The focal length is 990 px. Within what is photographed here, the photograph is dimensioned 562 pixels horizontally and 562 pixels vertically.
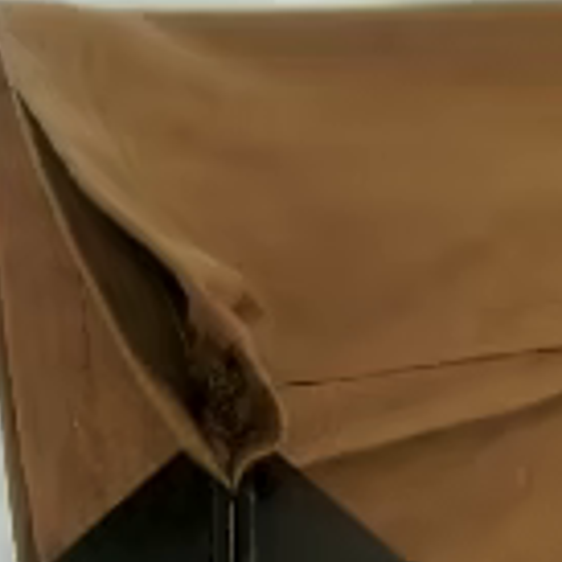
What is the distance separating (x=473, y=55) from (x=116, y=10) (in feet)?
0.339

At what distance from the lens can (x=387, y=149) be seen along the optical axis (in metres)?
0.273

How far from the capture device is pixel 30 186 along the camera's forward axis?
233 millimetres

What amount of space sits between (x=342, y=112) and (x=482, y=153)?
4.3 cm

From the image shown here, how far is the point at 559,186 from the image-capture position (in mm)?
288

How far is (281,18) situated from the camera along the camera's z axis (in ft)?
0.867

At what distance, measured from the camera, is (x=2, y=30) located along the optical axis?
0.749 ft

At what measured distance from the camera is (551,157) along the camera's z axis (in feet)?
0.947

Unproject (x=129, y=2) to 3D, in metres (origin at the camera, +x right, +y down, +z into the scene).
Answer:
(-0.038, -0.070, 0.247)

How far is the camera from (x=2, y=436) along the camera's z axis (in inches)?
9.71

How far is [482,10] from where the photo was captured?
0.284 metres

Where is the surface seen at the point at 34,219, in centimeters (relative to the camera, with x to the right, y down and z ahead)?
(-5.9, -1.5, 23.5)

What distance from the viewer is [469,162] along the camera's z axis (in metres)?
0.280

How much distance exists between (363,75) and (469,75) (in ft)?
0.106

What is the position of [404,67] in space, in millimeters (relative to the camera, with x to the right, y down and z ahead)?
(34, -59, 278)

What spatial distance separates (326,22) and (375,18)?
0.049ft

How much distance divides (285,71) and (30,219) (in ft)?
0.263
